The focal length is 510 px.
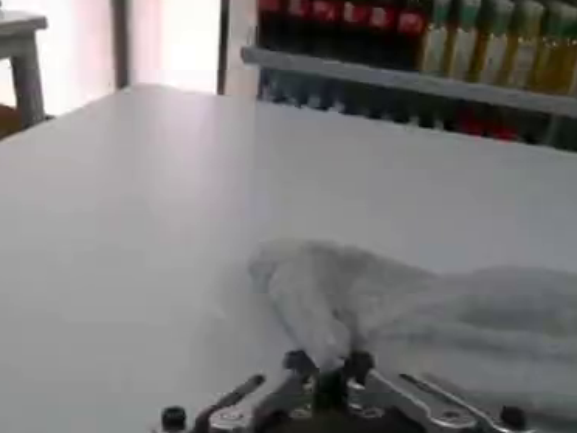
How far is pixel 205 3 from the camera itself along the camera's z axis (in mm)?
1965

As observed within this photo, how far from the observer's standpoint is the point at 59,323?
0.236 metres

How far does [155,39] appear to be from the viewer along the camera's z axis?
2.053 meters

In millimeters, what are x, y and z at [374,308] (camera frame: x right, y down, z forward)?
(45, 47, 263)

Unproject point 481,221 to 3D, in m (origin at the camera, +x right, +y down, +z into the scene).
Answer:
(0.148, 0.004, 0.390)

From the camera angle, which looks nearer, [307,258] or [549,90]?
[307,258]

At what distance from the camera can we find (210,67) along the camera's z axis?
2.055 meters

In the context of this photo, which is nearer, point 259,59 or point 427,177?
point 427,177

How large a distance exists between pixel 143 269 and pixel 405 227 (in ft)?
0.604

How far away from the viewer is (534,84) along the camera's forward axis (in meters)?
1.273

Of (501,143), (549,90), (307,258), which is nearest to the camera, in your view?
(307,258)

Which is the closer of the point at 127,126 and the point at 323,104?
the point at 127,126

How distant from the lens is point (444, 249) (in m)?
0.342

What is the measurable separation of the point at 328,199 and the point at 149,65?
1.900 m

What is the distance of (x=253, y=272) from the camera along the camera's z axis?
0.283m

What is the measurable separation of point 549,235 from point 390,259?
0.537ft

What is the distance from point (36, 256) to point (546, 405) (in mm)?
266

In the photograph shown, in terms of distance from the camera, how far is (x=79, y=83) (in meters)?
2.214

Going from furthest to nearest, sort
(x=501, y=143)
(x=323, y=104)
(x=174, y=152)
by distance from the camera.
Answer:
(x=323, y=104), (x=501, y=143), (x=174, y=152)

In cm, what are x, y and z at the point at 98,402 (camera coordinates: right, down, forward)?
(-7.4, 7.3, 19.8)

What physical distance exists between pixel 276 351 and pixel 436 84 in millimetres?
1178

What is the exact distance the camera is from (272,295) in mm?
260

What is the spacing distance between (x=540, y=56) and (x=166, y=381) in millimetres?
1310
